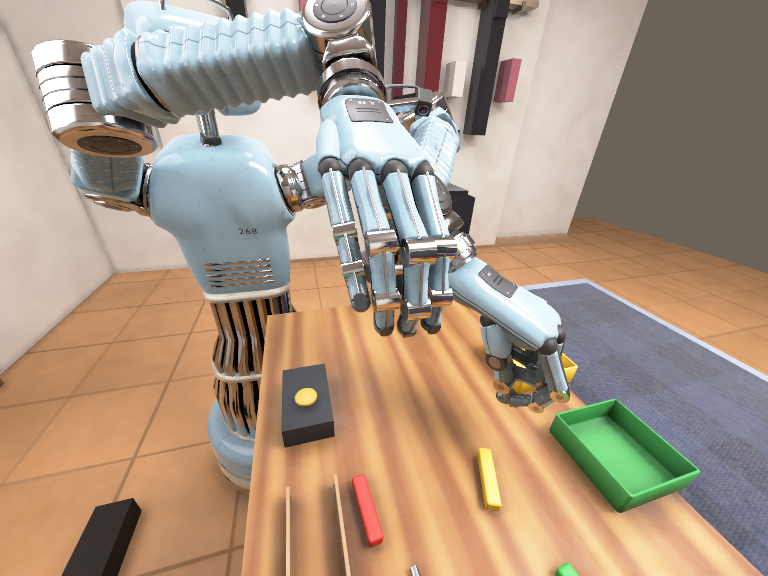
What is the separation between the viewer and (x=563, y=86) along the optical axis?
2723mm

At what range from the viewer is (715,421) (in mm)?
1369

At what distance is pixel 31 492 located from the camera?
3.387 feet

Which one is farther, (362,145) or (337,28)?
(337,28)

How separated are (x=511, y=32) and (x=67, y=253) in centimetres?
359.6

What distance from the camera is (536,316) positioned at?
11.32 inches

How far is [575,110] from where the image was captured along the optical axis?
2866 millimetres

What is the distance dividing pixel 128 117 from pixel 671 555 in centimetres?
69.5

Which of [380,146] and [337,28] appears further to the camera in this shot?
[337,28]

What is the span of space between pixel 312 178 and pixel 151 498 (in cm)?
122.4

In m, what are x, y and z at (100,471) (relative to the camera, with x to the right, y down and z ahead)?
(-1.049, 0.679, 1.101)

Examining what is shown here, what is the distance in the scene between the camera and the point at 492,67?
7.371ft

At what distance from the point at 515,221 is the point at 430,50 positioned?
189.7 cm

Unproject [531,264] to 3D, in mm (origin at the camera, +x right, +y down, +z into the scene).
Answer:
(1447, -231, 2919)

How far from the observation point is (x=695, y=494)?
108.8 cm

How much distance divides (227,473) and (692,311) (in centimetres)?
315.5

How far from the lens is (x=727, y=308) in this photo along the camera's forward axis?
7.573ft

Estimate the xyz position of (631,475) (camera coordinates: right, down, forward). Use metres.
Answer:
(0.283, 0.214, 0.340)

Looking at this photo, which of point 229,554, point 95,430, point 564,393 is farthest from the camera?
point 95,430

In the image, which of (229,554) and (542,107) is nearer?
(229,554)

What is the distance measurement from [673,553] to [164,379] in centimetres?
184.4

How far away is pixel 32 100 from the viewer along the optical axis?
1.839 m

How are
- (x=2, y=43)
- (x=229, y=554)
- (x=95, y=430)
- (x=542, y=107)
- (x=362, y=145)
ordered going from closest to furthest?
(x=362, y=145)
(x=229, y=554)
(x=95, y=430)
(x=2, y=43)
(x=542, y=107)
